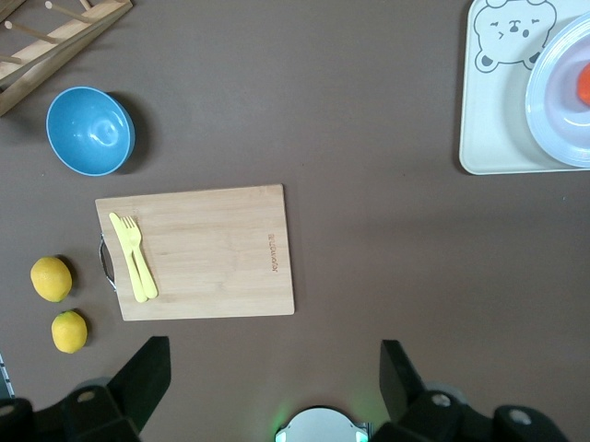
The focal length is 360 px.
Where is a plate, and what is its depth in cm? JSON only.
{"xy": [558, 117], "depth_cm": 54.9}
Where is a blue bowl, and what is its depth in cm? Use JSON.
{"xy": [90, 133], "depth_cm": 58.9}
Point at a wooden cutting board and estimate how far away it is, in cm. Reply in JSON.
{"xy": [216, 244], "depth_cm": 62.9}
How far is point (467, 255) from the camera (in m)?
0.617
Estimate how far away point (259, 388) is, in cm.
71.6
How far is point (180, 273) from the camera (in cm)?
64.7
